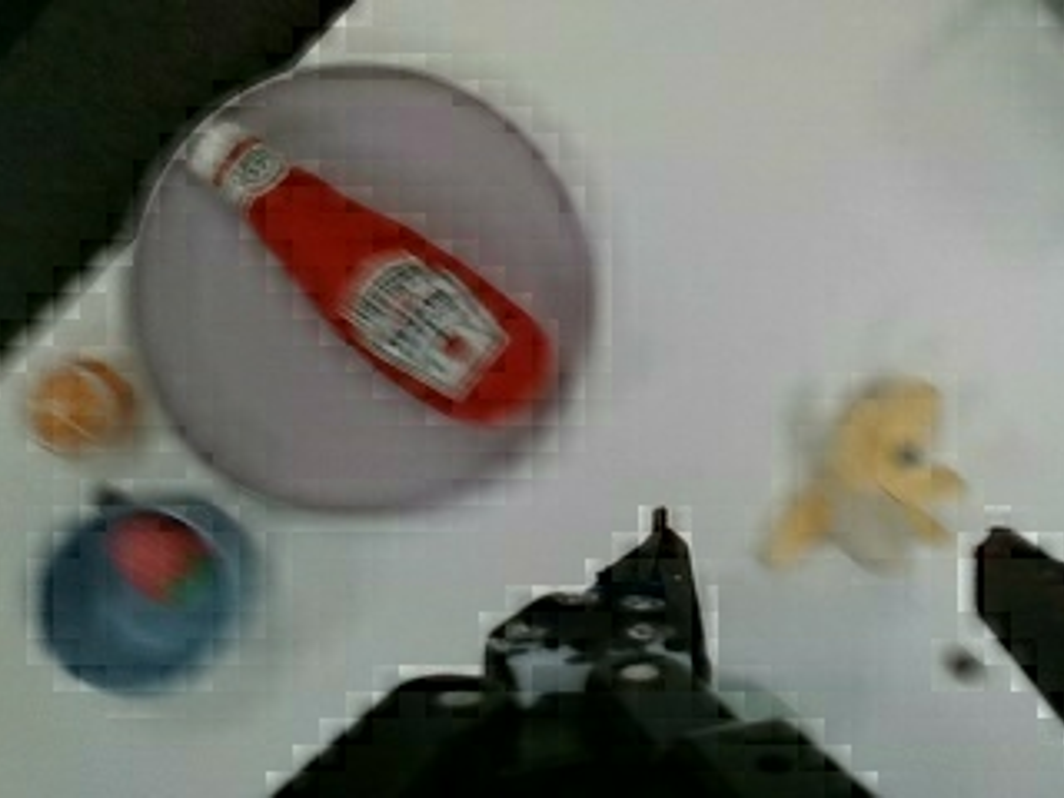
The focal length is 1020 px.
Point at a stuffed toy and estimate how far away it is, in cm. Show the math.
Pixel: (872, 473)
Edge pixels: (861, 562), (866, 390)
Apparent size = √((866 - 861)² + (562 - 390)²) = 172 px
Real size ≈ 9.6 cm
Distance = focal length × real size / apparent size = 1020 × 9.6 / 172 = 56.9 cm
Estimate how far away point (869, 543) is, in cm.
56.8
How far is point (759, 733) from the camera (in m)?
0.09
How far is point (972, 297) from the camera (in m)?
0.57
